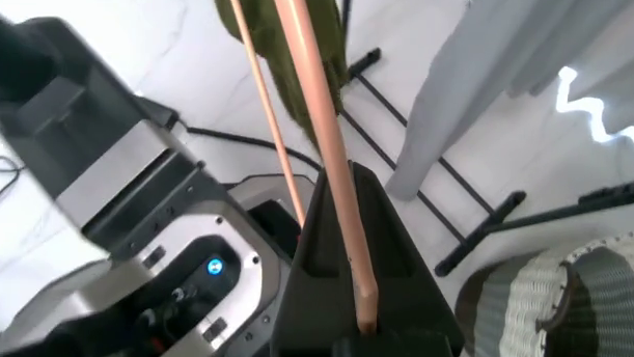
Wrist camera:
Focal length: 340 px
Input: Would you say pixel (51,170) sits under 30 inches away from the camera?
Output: Yes
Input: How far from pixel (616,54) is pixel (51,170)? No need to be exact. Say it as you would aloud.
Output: Fifty-nine inches
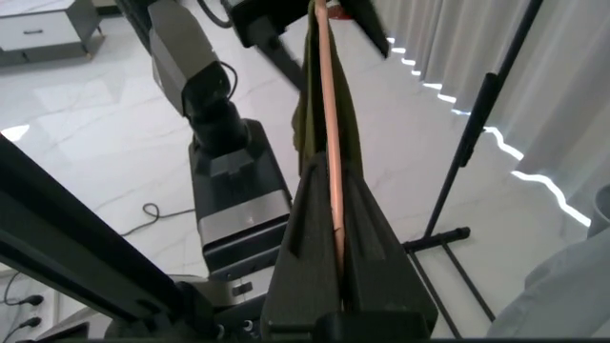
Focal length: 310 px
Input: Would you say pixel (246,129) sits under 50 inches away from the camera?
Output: Yes
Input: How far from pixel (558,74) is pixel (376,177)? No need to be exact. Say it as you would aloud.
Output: Thirty-three inches
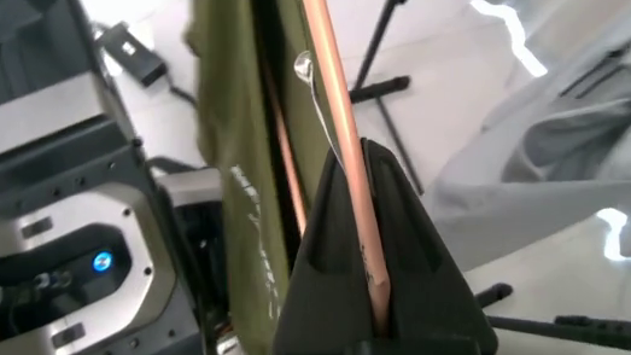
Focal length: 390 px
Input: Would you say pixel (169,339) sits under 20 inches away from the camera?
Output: Yes
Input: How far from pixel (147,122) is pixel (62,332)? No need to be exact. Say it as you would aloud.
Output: Thirty-six inches
